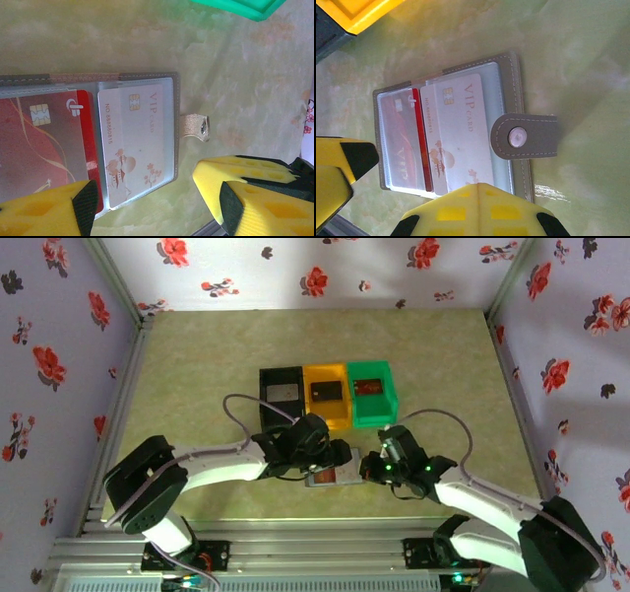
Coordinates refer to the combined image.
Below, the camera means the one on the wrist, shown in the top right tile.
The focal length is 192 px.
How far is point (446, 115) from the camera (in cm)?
13.9
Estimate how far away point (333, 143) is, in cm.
12.8
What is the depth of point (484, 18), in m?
0.127
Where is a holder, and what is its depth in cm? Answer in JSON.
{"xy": [517, 83], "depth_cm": 11.6}
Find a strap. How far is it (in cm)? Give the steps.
Pixel: (532, 135)
Endpoints: (524, 114), (524, 158)
Apparent size = 158 - 114 = 44 px
Actual size: about 2.2 cm
Distance from the camera = focal length * actual size / apparent size = 192 * 2.2 / 44 = 9.6 cm
